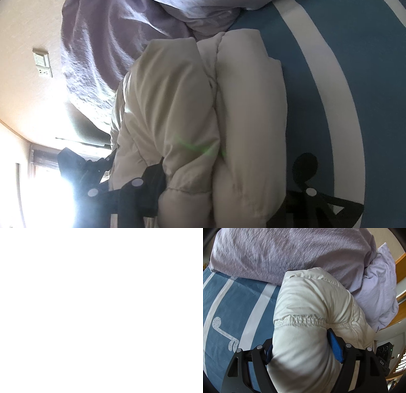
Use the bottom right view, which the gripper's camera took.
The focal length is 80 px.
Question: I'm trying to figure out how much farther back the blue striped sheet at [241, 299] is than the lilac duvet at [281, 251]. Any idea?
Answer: roughly 27 mm

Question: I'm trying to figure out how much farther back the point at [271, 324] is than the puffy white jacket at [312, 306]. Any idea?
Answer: roughly 65 mm

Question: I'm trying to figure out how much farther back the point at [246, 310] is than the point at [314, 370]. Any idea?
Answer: roughly 77 mm

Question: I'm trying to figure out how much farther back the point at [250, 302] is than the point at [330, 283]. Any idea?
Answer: roughly 31 mm

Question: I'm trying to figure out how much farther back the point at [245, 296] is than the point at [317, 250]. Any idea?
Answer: roughly 35 mm

